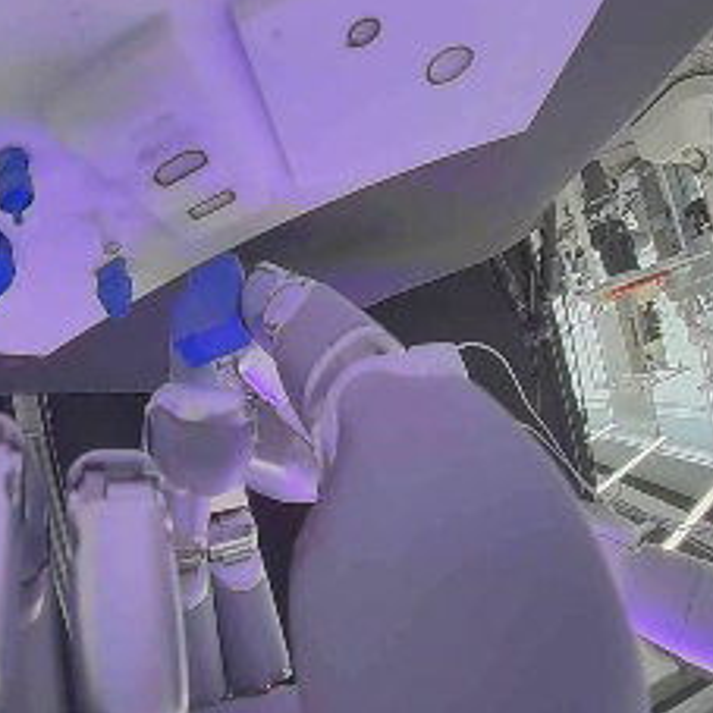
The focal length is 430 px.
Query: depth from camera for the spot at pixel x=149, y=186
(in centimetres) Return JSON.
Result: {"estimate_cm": 16.4}
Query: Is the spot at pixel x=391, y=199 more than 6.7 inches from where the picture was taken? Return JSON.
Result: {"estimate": true}
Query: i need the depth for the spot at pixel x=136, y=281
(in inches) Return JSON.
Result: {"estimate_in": 10.3}
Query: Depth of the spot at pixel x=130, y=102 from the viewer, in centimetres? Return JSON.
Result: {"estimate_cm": 11.9}
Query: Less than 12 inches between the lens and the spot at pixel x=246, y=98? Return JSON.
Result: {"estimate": true}
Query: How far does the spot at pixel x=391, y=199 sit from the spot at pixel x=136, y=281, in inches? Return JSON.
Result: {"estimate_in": 7.3}
